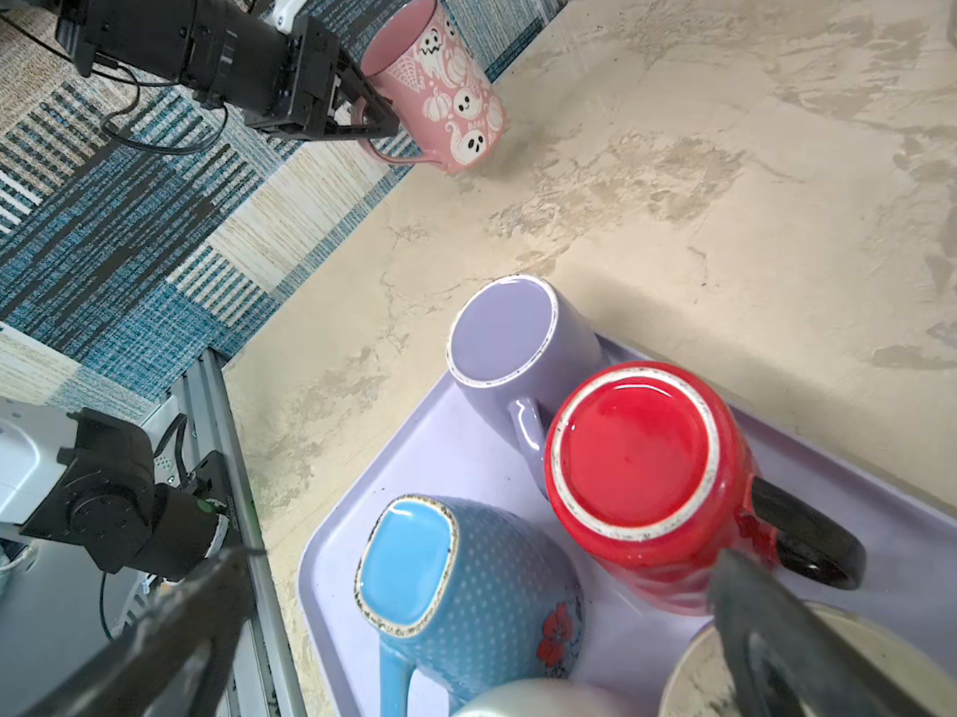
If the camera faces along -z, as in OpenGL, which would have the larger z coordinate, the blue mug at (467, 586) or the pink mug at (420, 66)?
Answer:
the blue mug
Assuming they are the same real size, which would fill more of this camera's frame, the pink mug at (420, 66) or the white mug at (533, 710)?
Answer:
the white mug
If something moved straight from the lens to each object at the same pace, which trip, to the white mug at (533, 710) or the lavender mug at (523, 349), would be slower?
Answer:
the lavender mug
